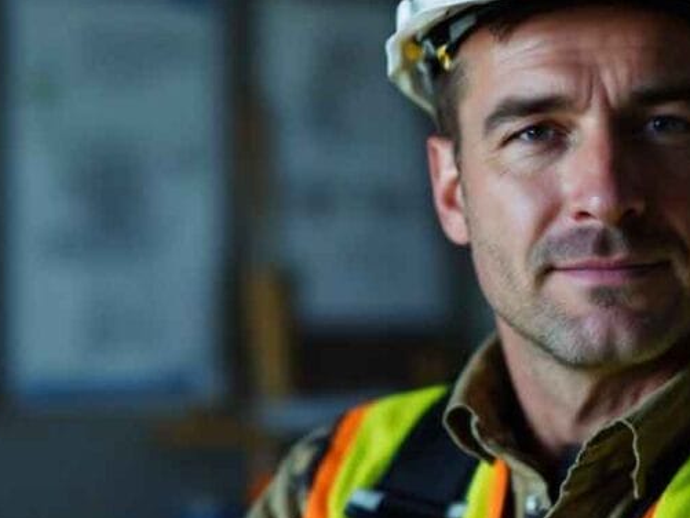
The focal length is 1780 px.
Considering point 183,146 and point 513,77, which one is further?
point 183,146

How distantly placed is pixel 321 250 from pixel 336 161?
0.20 metres

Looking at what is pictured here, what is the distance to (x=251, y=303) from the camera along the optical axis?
12.2 feet

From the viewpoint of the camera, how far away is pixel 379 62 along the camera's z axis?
394 cm

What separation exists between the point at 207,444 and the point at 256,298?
0.32 metres

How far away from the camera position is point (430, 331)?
4.07 metres

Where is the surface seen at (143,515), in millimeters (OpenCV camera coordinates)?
(-410, 524, 3622)

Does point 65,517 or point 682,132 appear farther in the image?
point 65,517

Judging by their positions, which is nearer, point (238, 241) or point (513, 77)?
point (513, 77)

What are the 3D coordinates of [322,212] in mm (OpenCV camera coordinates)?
(-48, -100, 3864)

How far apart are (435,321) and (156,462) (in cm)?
78

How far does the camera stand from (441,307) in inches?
161

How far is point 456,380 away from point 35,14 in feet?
6.52

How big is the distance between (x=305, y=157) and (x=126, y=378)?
0.63 m

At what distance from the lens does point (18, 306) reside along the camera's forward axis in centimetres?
346

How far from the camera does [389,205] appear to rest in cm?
398

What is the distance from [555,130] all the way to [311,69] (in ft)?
7.62

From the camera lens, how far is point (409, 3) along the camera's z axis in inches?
67.2

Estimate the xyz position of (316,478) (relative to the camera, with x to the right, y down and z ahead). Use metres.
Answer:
(-0.03, 0.21, 1.73)

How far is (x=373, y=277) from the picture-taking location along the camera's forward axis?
13.0 feet

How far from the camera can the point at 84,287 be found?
11.6ft
